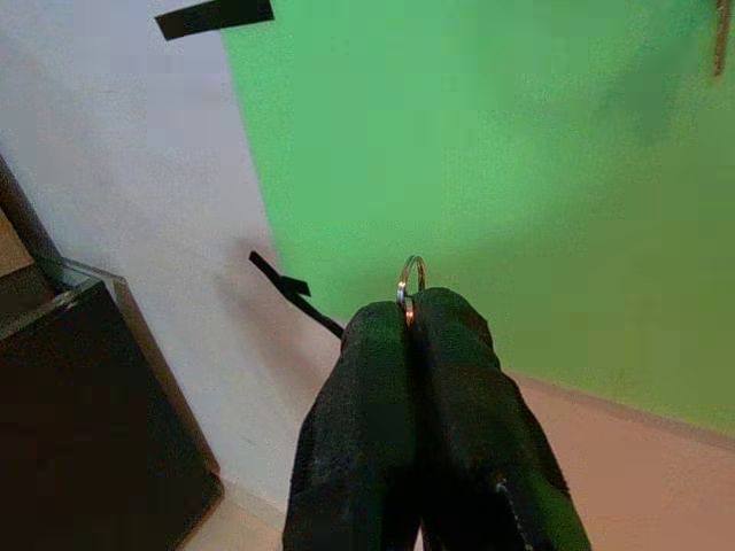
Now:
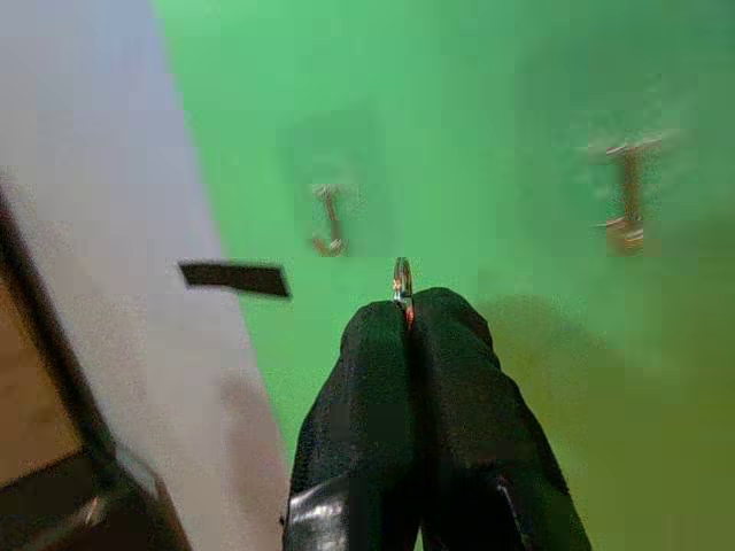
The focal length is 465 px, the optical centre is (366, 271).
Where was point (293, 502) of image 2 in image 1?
on the gripper
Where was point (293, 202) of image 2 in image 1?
out of view
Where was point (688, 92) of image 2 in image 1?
out of view
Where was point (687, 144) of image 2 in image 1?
out of view
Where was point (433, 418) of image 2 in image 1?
on the gripper
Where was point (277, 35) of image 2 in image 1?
out of view
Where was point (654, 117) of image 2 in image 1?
out of view
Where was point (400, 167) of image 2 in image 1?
out of view
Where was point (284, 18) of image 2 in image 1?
out of view
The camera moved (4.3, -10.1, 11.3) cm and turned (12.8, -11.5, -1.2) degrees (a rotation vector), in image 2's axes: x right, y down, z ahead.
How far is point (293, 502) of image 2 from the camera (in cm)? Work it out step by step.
In image 1: it moves with the camera, so can't triangulate
Depth ≈ 5.8 cm
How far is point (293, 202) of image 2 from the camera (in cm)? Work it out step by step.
In image 1: out of view, so can't triangulate
Depth ≈ 18.1 cm
